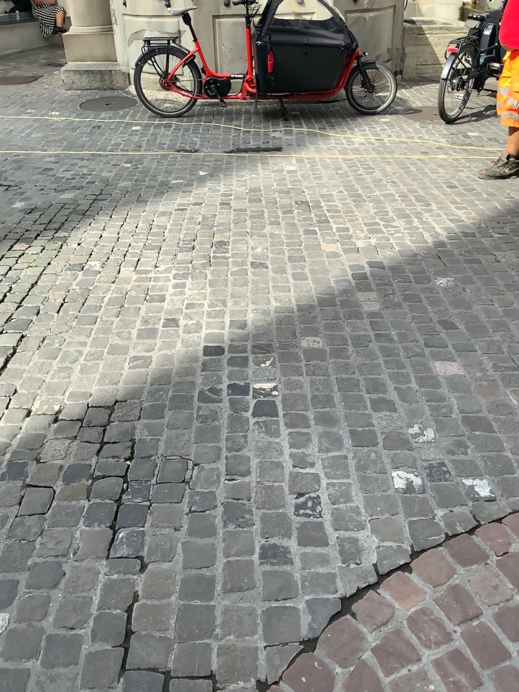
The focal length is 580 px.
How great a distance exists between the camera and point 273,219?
378 cm

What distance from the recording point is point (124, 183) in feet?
14.8

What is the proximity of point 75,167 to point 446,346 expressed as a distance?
3685 mm

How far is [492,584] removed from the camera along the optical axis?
156 centimetres

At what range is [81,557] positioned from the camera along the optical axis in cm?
166

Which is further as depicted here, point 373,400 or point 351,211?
point 351,211

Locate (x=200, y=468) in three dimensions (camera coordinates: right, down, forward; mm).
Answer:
(-198, 439, 1954)

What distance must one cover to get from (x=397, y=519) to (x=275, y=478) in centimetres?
41

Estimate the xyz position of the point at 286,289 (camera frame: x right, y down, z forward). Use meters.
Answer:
(0.15, -0.26, 2.98)

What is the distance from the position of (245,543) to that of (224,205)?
2.78m

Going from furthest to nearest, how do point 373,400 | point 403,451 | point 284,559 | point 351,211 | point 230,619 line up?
1. point 351,211
2. point 373,400
3. point 403,451
4. point 284,559
5. point 230,619

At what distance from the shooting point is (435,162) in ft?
15.6

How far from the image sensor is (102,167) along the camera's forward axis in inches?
193

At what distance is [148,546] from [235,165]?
12.5 ft

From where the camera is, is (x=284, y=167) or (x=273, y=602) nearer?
(x=273, y=602)

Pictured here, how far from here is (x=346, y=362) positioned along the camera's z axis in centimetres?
244

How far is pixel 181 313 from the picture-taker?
2.80m

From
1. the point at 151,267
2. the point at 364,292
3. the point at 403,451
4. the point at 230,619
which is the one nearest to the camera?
the point at 230,619

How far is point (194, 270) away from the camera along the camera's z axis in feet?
10.4

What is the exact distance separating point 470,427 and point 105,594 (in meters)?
1.36

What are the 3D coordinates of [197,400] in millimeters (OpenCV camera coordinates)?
(-239, 242, 2256)

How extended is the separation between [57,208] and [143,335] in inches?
75.0

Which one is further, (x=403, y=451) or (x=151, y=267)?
(x=151, y=267)
